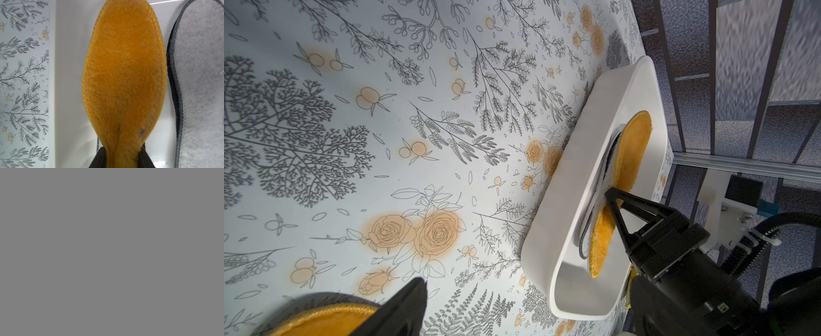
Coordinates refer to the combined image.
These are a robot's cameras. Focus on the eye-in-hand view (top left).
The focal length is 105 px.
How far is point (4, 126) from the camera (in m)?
0.197
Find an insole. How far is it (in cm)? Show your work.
Location: (124, 71)
Edges: (82, 92), (165, 92)
Size in pixels = 165 - 82 = 83 px
Actual size ≈ 7.1 cm
Depth = focal length × actual size / size in pixels = 105 × 7.1 / 83 = 9.0 cm
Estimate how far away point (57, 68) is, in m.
0.110
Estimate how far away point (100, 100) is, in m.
0.090
